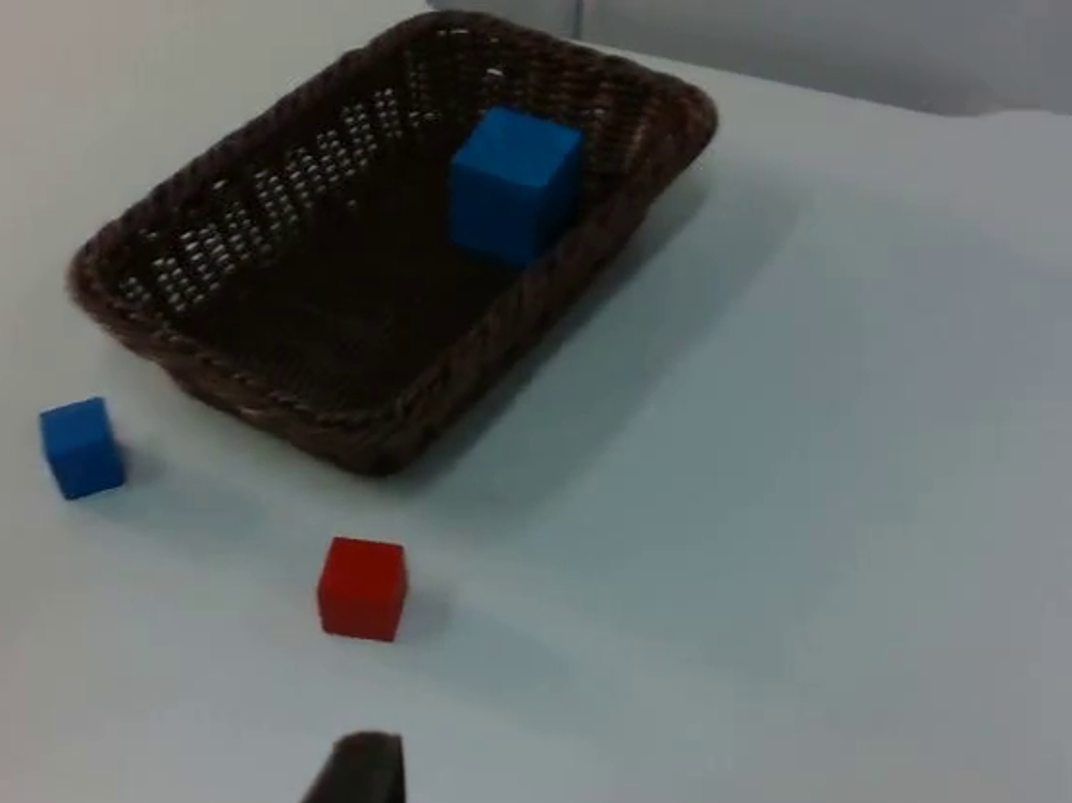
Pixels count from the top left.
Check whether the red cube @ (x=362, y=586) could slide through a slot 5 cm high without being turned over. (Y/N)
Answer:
Y
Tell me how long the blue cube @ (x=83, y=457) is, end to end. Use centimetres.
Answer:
4.1 cm
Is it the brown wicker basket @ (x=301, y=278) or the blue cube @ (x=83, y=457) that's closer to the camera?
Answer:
The blue cube
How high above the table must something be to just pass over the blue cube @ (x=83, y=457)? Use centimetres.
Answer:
3.0 cm
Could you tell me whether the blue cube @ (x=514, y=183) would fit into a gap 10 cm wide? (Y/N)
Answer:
Y
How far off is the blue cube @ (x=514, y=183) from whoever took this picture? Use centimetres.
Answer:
55.9 cm
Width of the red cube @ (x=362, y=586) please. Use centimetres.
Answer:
3.3 cm
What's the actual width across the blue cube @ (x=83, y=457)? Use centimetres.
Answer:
2.8 cm
